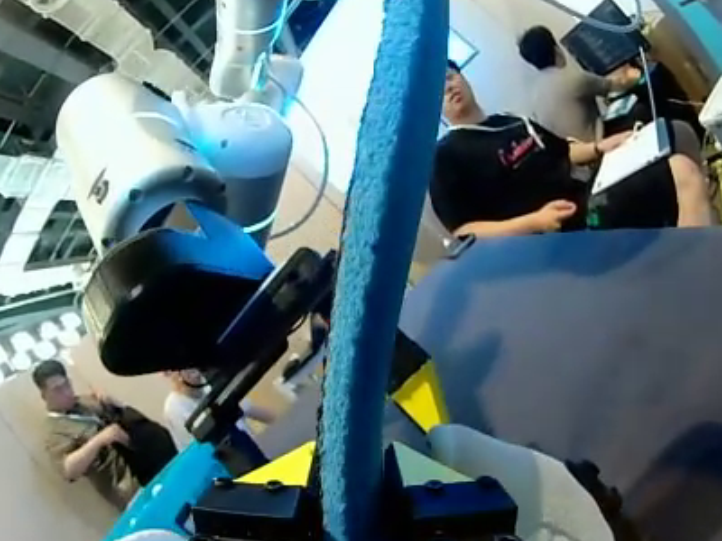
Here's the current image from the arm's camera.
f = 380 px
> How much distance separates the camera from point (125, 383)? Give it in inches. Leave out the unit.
85.8
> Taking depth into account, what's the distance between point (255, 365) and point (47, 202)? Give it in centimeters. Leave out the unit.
674.8
